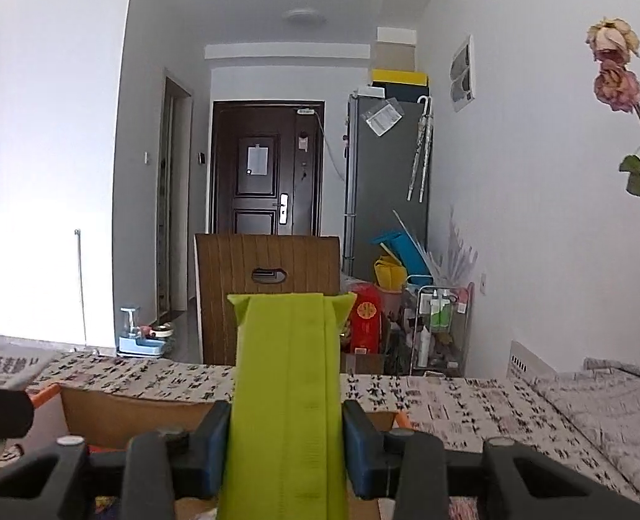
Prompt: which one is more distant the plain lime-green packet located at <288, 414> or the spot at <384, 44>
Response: The spot at <384, 44> is further away.

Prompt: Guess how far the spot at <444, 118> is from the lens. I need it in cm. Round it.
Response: Depth: 267 cm.

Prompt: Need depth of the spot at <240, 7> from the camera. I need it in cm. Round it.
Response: It's roughly 347 cm from the lens.

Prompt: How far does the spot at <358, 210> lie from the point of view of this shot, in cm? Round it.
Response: It's 310 cm away.

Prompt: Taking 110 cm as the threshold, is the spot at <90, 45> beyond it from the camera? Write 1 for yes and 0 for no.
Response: 1

